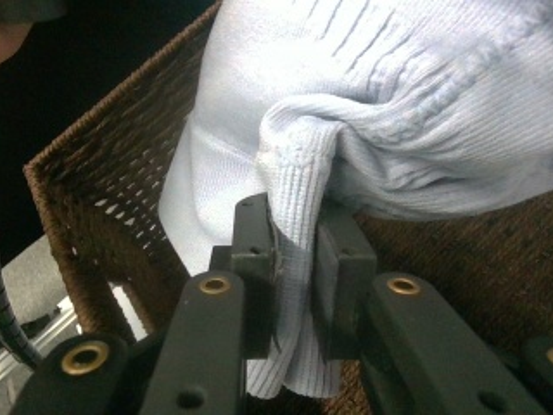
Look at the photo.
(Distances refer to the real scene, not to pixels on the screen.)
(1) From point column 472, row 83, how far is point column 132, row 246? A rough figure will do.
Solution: approx. 25 cm
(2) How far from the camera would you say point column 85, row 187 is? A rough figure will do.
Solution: approx. 25 cm
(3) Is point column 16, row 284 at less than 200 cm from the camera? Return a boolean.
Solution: true
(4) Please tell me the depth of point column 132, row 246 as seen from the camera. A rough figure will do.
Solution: approx. 28 cm
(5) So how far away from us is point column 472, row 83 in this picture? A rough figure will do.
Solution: approx. 8 cm
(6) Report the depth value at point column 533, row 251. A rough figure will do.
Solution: approx. 22 cm
